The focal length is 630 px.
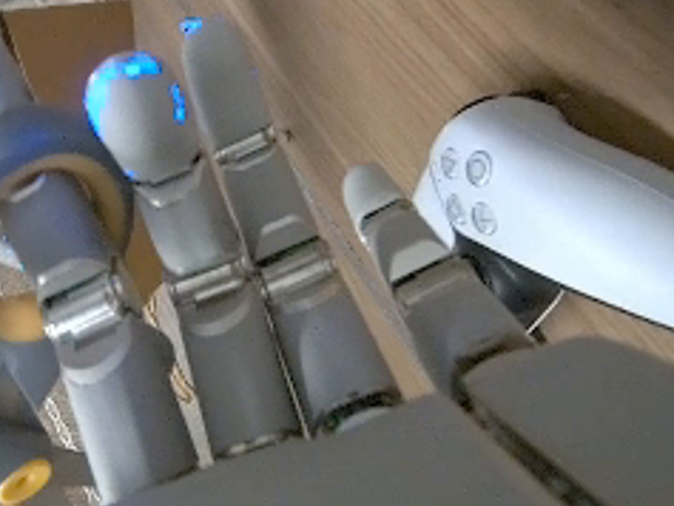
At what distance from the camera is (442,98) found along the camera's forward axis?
31.8 centimetres

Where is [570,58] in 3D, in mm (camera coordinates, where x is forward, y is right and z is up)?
(247, 74, 60)

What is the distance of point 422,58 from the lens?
0.318m

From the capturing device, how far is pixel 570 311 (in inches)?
12.00

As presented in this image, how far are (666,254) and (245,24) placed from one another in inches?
14.29

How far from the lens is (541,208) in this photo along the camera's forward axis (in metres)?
0.220

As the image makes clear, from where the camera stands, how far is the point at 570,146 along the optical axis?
0.226m

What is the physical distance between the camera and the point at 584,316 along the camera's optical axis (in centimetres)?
29.9

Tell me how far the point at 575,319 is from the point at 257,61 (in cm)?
30.1

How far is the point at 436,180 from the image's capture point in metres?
0.259

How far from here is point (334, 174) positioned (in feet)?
1.514

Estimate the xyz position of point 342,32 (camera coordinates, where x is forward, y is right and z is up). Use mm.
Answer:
(371, -1, 112)

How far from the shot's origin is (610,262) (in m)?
0.213

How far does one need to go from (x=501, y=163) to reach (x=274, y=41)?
273mm

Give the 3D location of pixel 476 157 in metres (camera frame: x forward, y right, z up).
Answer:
(0.233, 0.043, 0.029)

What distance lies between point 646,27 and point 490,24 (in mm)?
65
